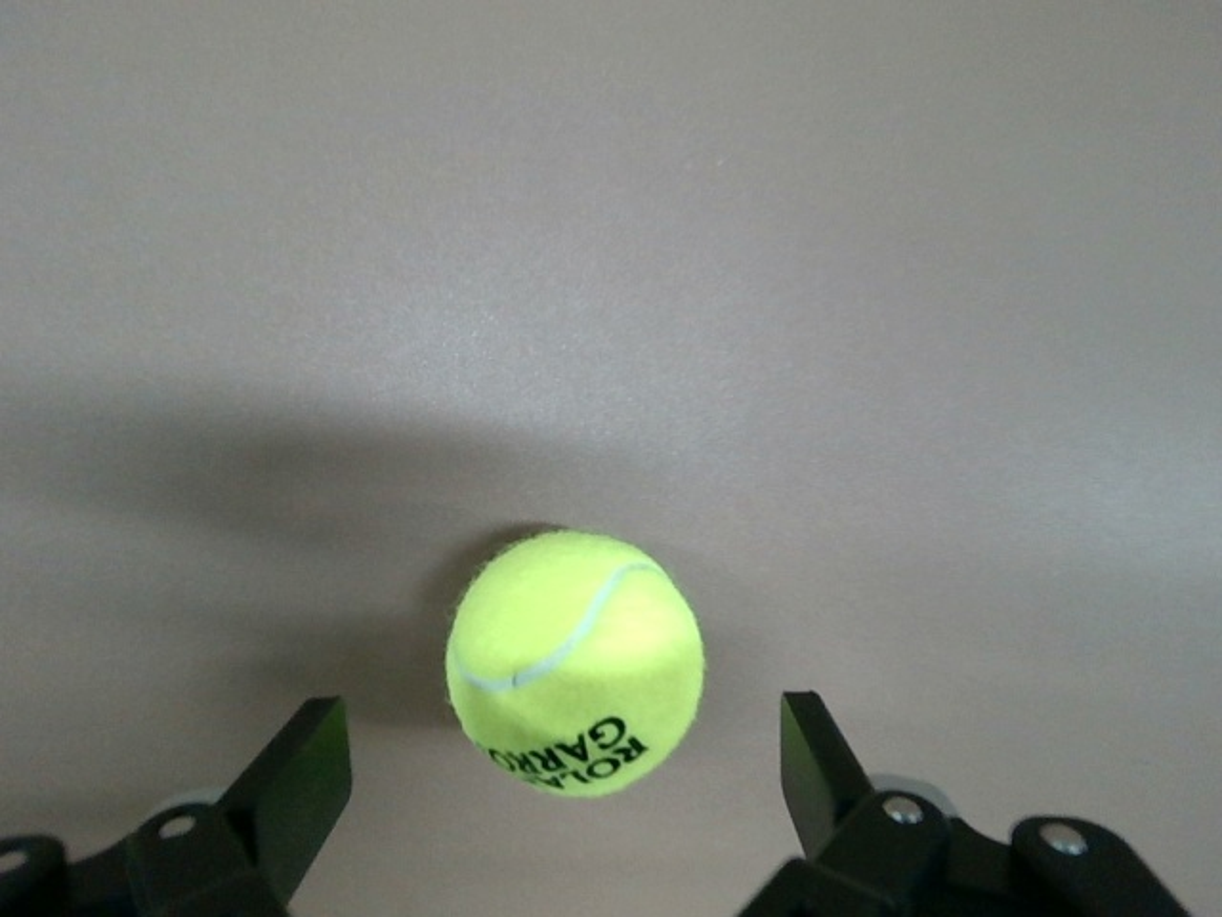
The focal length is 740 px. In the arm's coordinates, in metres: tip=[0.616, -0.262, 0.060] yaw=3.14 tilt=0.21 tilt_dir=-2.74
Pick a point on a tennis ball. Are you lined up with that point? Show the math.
Tennis ball: pixel (575, 654)
Spot straight below the gripper: (561, 715)
Gap right in the image ≈ 0.004 m
Gap up in the image ≈ 0.013 m
Image right, in the arm's axes = (cos(yaw), sin(yaw)) = (cos(3.14), sin(3.14)) = (-1.000, 0.002)
Image up, in the arm's axes = (-sin(yaw), cos(yaw)) = (-0.002, -1.000)
Move = gap right * image right + gap up * image up = 0.004 * (-1.000, 0.002) + 0.013 * (-0.002, -1.000) = (-0.004, -0.013) m
Target = tip + move = (0.616, -0.262) + (-0.004, -0.013) = (0.612, -0.275) m
Length of the move = sqrt((-0.004)^2 + (-0.013)^2) = 0.014 m
Lined up (within 0.02 m)? 0.014 < 0.02, so yes
